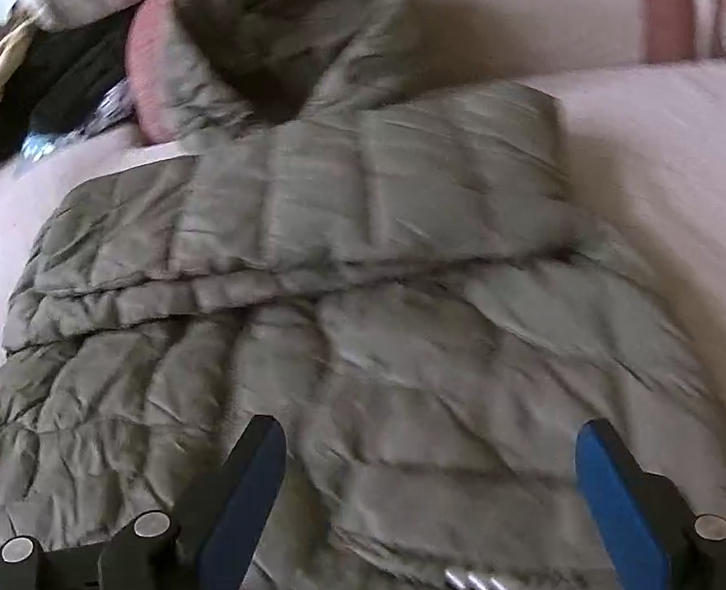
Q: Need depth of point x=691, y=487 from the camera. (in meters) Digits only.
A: 0.177
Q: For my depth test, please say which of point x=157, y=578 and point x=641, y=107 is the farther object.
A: point x=641, y=107
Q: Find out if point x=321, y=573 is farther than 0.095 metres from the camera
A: Yes
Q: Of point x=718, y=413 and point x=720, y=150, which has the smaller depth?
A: point x=718, y=413
